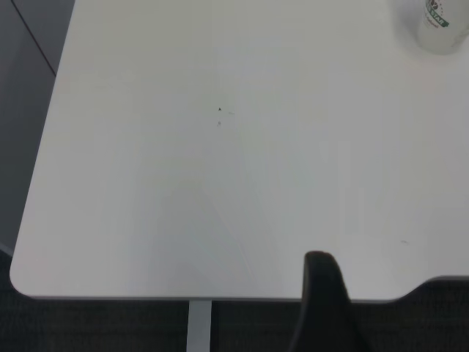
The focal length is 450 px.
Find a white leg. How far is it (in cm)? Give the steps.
Pixel: (199, 323)
Endpoints: (188, 325), (210, 326)
Apparent span = √((210 - 188)² + (326 - 325)²) = 22 px
Actual span ≈ 6.3 cm
Depth = focal length · actual span / apparent span = 450 · 6.3 / 22 = 128.9 cm
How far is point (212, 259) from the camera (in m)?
0.488
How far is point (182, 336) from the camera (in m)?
1.256
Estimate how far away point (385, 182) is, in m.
0.517
